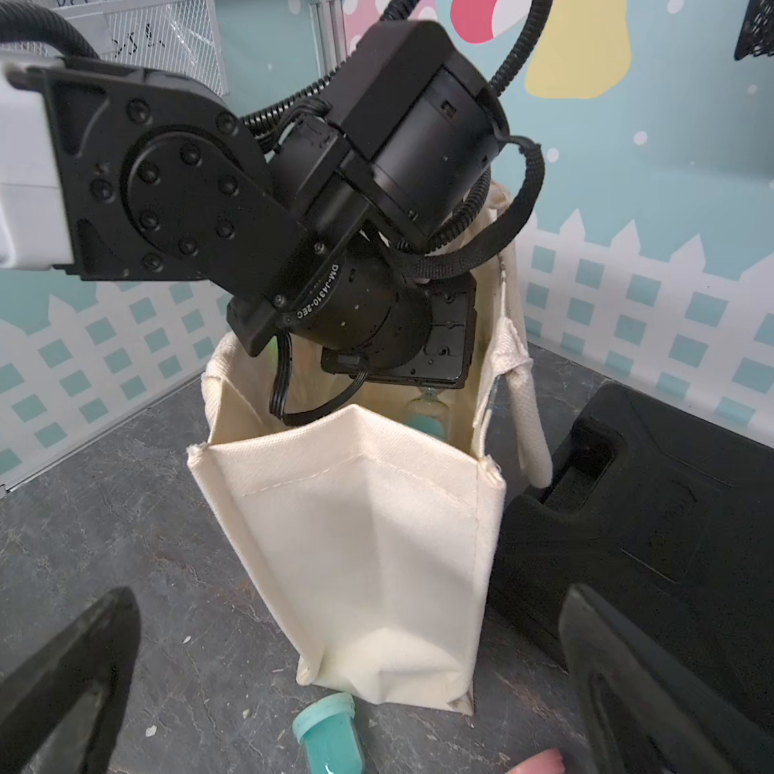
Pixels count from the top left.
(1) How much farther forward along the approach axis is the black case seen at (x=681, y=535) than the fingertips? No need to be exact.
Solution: ~17 centimetres.
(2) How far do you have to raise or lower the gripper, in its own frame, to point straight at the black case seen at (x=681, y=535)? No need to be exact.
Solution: Down by 15 centimetres.
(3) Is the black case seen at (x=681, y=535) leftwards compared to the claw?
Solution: No.
